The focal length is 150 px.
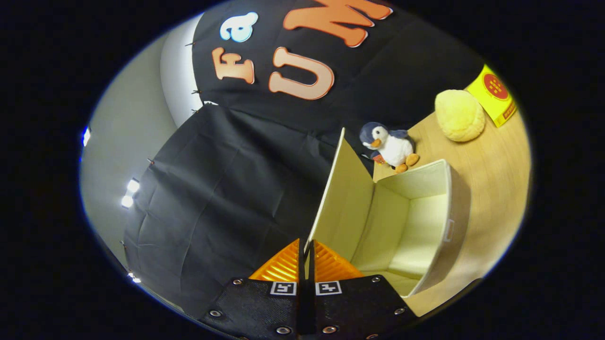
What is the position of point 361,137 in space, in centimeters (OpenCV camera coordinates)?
(18.8, -15.2, 49.8)

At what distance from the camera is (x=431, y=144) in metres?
0.392

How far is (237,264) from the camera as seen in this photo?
62.3cm

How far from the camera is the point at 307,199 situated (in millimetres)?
888

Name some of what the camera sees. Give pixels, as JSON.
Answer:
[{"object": "stiff cream-coloured fabric panel", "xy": [342, 198]}, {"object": "light wooden tabletop", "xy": [491, 189]}]

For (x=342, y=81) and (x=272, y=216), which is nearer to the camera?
(x=342, y=81)

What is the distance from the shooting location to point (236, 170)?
33.78 inches

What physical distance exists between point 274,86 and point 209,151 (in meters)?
0.620

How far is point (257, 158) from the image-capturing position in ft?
3.011

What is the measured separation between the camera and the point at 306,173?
3.158 ft

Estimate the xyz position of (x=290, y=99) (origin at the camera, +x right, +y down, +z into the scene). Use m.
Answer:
(-0.092, -0.496, 0.774)

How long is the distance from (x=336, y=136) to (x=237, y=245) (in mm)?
932

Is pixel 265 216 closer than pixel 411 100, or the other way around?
pixel 411 100

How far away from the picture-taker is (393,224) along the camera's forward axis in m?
0.311

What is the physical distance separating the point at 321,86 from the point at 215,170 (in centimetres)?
79.0

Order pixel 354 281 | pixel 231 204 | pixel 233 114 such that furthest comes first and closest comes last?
pixel 233 114 → pixel 231 204 → pixel 354 281

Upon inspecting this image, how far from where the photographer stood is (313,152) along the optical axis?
1001 millimetres

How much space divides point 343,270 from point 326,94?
0.787 metres
